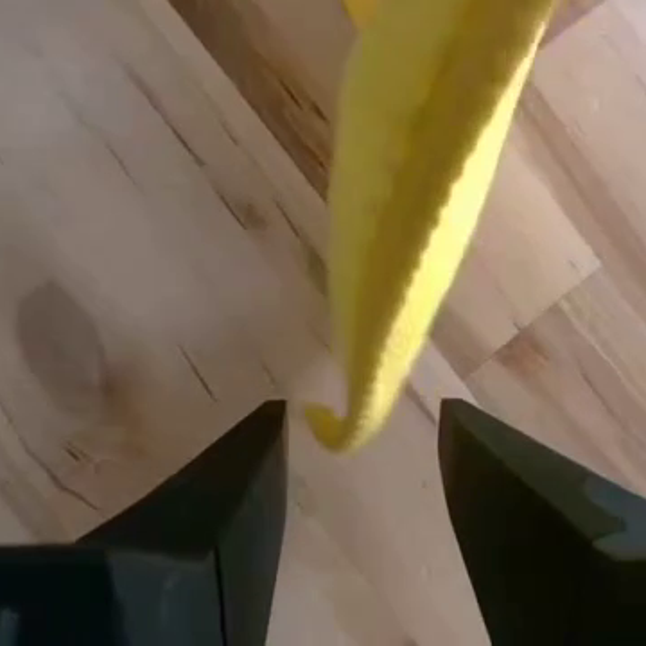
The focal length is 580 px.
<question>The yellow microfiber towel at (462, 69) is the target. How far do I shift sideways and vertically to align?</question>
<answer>0.7 centimetres right; 6.0 centimetres up</answer>
